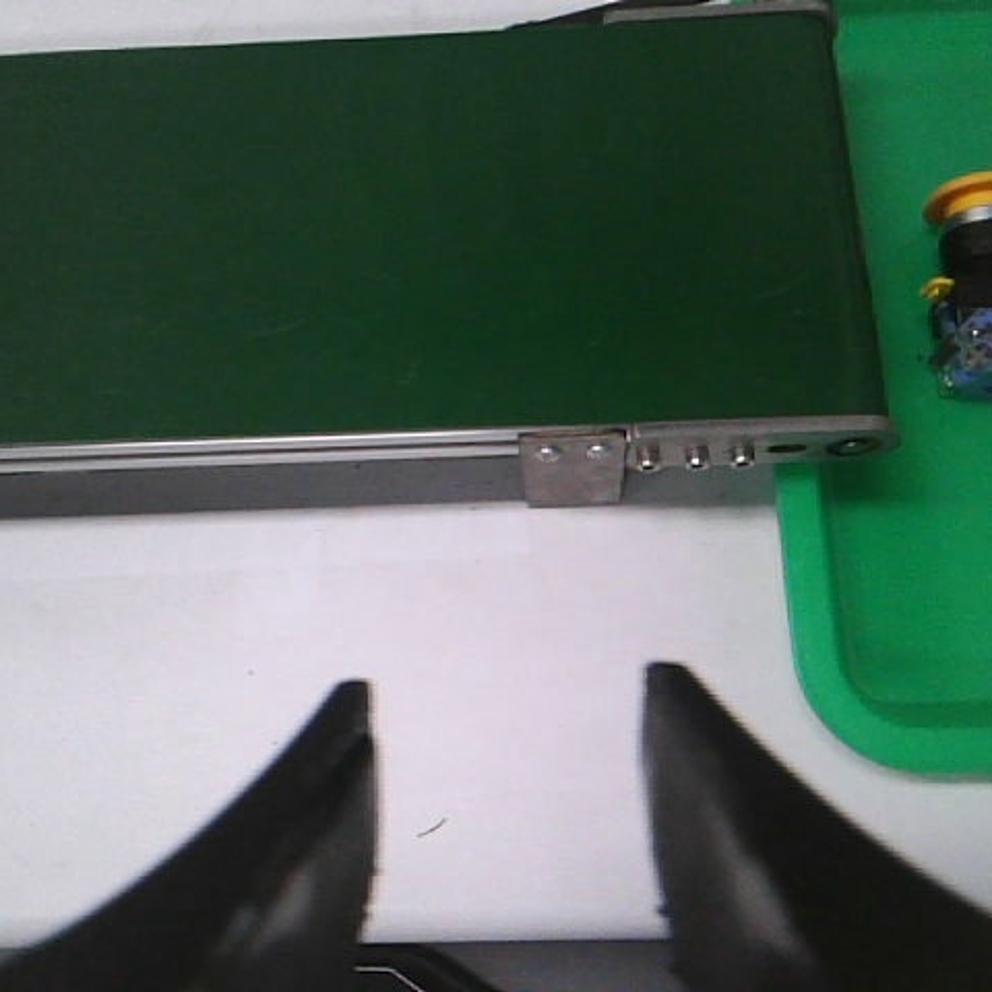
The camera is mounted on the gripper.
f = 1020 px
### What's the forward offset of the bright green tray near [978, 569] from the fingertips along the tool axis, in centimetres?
roughly 21.8 cm

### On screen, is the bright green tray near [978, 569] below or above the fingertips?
above

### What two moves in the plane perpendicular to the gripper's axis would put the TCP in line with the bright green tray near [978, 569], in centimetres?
15.7 cm to the right, then 8.2 cm down

